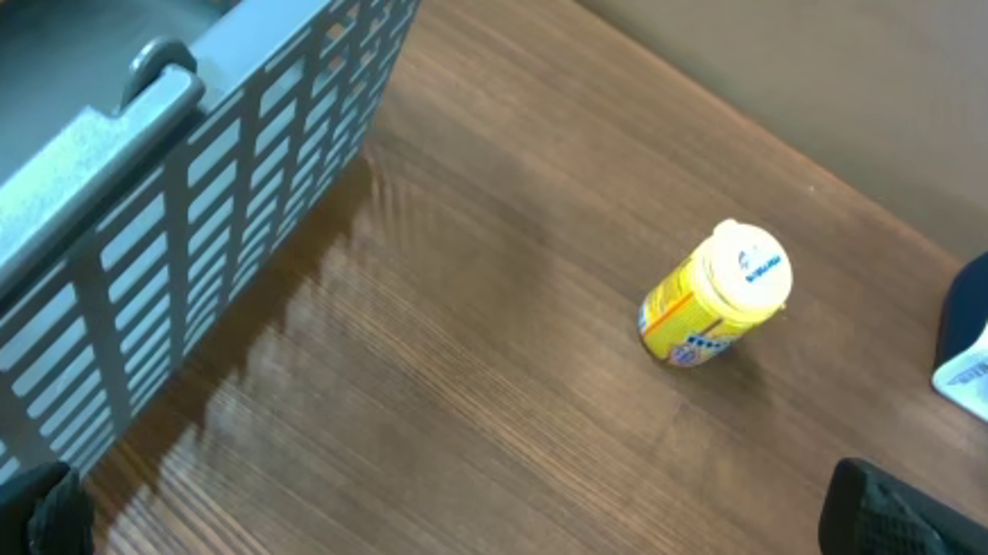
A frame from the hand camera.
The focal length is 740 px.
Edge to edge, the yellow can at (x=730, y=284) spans 2in.
